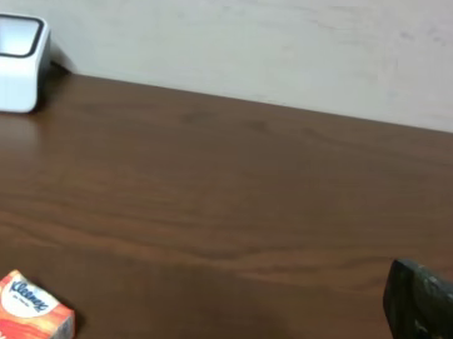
Question: For a student exercise: find the displacement, in the gripper frame, from the fingertips to the small orange tissue packet. Report lengths in m. Reply in plain English.
Answer: The fingertips need to go 0.083 m to the left, 0.109 m down and 0.092 m forward.

